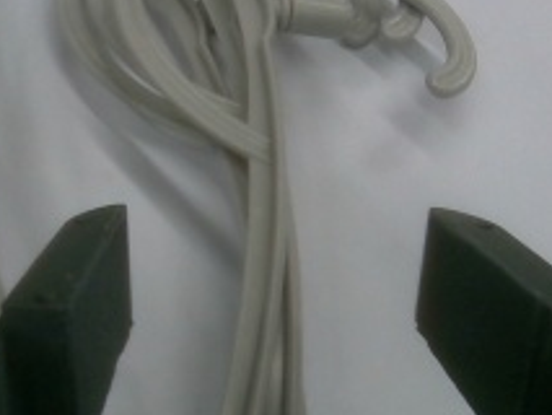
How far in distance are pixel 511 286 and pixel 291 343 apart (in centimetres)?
8.7

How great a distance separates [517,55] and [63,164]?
19.2cm

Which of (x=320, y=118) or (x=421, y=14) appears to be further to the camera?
(x=421, y=14)

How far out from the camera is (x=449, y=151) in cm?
21.5

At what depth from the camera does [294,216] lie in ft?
0.61

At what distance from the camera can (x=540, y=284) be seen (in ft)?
0.26

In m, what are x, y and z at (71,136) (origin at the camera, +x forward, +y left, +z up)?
(0.187, 0.070, 0.024)

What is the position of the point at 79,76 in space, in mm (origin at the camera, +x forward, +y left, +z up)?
(200, 72, 48)

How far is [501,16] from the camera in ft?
0.85

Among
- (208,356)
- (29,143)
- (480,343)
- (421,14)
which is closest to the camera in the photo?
(480,343)

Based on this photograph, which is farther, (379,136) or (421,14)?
(421,14)

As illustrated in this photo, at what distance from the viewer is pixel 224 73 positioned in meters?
0.20

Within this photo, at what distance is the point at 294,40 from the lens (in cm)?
22.9

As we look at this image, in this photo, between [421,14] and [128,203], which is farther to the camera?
[421,14]

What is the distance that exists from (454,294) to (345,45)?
15.9 centimetres

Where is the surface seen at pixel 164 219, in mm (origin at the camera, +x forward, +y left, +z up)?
(179, 36, -4)

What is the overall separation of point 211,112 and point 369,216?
0.07 meters

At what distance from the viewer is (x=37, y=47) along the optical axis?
0.20 m

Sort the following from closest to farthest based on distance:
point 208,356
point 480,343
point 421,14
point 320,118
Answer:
point 480,343 → point 208,356 → point 320,118 → point 421,14

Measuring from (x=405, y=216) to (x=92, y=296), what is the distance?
140 mm

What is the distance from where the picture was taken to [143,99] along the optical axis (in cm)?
18.8

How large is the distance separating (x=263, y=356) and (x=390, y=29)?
0.500 feet

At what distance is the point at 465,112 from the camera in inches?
8.93
